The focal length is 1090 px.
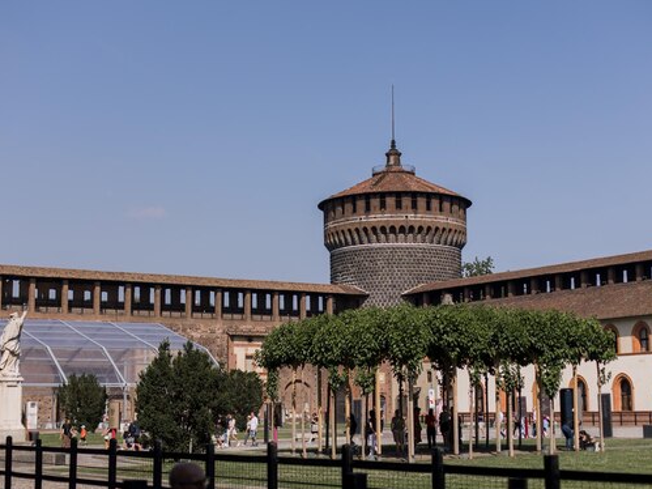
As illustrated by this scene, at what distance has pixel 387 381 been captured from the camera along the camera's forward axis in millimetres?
66207

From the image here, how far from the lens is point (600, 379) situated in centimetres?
3082

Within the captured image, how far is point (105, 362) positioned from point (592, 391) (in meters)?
23.4

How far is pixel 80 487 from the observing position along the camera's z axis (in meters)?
19.8

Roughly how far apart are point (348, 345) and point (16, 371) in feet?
30.3

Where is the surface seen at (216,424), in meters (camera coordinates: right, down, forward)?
(-2.75, 4.50, 27.21)

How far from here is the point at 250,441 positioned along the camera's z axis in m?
40.4

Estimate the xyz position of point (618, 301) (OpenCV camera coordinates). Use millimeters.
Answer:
(14586, 2832, 53909)

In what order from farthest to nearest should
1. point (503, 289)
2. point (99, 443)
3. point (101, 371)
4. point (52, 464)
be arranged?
point (503, 289) → point (101, 371) → point (99, 443) → point (52, 464)

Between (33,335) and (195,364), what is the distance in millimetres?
26472

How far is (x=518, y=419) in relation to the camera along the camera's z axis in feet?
120

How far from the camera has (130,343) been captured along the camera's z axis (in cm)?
5232

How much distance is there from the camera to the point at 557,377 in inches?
1147

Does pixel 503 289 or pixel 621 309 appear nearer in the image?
pixel 621 309

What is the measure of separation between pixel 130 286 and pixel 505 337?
35727 millimetres

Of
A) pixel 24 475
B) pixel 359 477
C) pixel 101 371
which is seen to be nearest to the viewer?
pixel 359 477

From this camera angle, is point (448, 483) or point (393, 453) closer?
point (448, 483)

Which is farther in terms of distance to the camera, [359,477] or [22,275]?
[22,275]

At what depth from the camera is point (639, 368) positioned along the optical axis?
168ft

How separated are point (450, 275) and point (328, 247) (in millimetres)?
8335

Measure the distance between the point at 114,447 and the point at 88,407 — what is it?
3109cm

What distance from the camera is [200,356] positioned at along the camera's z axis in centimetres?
2694

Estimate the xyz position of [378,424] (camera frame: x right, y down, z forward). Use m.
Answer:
(1.36, 4.66, 28.15)
